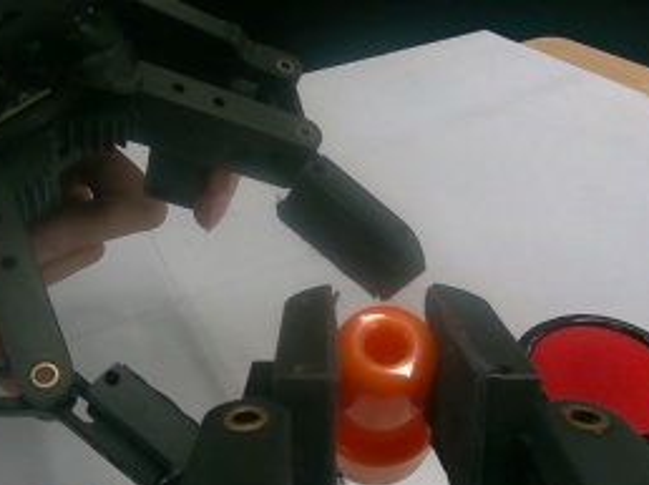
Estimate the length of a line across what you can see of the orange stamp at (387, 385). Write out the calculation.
True size: about 3.2 cm
Edges: (387, 305), (387, 483)
Size in pixels = 483 - 305 = 178 px
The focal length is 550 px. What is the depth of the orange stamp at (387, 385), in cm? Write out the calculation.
Distance = focal length * true size / size in pixels = 550 * 3.2 / 178 = 9.9 cm
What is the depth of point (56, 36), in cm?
12.1
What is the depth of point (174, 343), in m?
0.256
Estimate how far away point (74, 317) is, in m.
0.272
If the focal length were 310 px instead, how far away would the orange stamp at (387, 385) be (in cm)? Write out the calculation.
Distance = focal length * true size / size in pixels = 310 * 3.2 / 178 = 5.6 cm
